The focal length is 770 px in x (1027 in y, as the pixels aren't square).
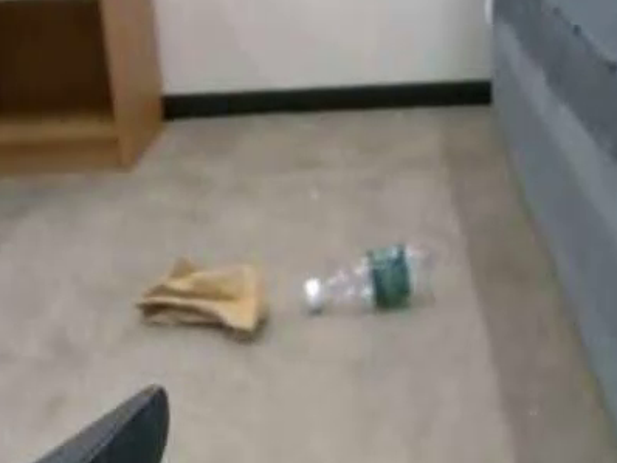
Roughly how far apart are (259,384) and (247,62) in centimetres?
107.5

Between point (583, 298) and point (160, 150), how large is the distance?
1.133 m

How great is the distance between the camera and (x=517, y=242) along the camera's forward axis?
1.239 m

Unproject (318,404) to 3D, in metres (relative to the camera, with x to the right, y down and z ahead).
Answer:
(0.014, 0.156, 0.915)

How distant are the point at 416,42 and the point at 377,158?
1.211 feet

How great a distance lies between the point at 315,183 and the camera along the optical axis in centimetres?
153.8

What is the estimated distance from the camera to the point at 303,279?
119.3 centimetres

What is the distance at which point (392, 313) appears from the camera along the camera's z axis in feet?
3.559

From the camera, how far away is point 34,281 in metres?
1.275

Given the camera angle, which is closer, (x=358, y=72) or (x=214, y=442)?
(x=214, y=442)

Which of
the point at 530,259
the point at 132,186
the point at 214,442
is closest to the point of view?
the point at 214,442

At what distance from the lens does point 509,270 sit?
115.7cm

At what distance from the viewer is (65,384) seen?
3.294 feet

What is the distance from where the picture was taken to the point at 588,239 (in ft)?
2.687

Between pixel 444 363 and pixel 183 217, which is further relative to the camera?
pixel 183 217

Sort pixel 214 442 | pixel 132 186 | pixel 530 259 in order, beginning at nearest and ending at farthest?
1. pixel 214 442
2. pixel 530 259
3. pixel 132 186

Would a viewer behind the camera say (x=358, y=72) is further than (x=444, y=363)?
Yes

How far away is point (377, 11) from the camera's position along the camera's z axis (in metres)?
1.883

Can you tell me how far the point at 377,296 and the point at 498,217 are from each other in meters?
0.339

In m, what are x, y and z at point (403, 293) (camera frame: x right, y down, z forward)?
(0.138, 0.067, 1.082)

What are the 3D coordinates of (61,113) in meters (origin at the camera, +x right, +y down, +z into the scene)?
(-0.530, -0.189, 1.773)

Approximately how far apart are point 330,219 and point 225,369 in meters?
0.435

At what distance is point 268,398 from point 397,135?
90.1 centimetres
